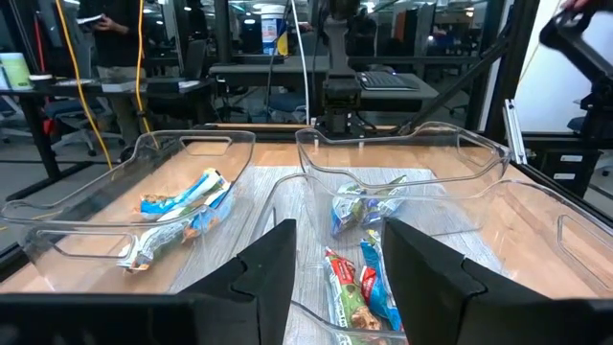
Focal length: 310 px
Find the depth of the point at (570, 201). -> Its depth is about 0.48m.
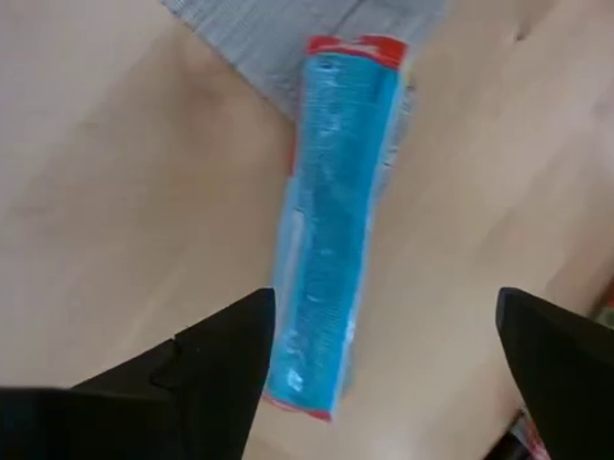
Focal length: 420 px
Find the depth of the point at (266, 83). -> Its depth is about 0.14m.
